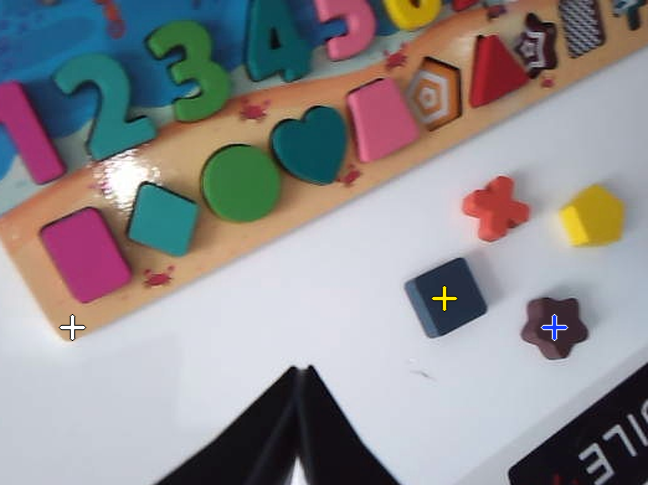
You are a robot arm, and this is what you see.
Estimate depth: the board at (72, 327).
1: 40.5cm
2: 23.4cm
2
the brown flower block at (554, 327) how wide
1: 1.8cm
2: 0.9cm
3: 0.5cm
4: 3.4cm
4
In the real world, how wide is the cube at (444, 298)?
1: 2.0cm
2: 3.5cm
2
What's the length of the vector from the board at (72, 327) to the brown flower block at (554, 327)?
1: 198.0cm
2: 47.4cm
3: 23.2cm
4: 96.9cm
3
